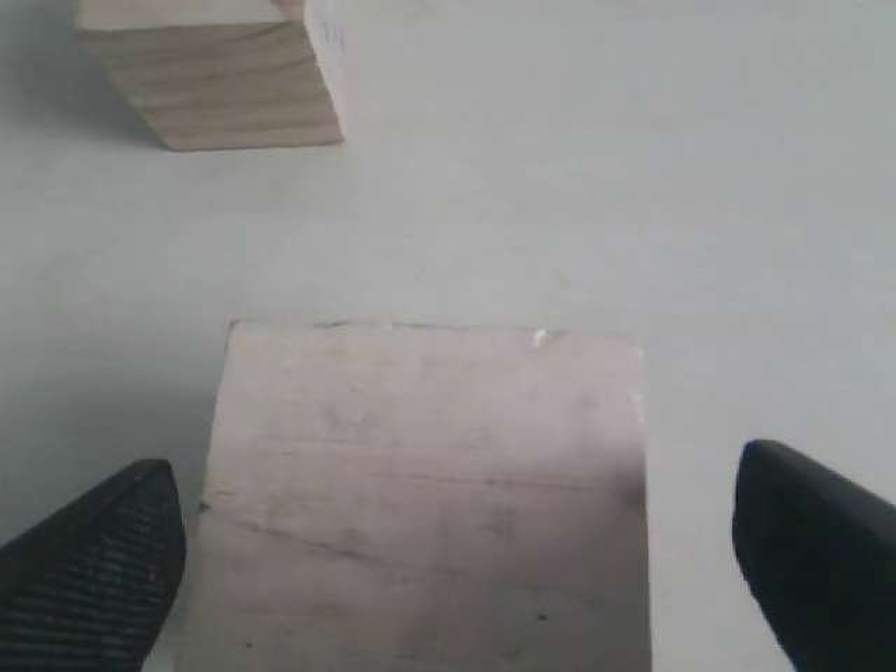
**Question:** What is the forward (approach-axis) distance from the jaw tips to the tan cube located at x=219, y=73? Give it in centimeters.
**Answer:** That'd be 10.9cm.

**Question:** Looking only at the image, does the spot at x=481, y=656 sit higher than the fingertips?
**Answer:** No.

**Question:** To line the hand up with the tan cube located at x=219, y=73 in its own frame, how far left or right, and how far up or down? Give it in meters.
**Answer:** Shift 0.065m to the left and 0.067m up.

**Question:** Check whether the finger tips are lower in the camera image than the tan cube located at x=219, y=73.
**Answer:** Yes.

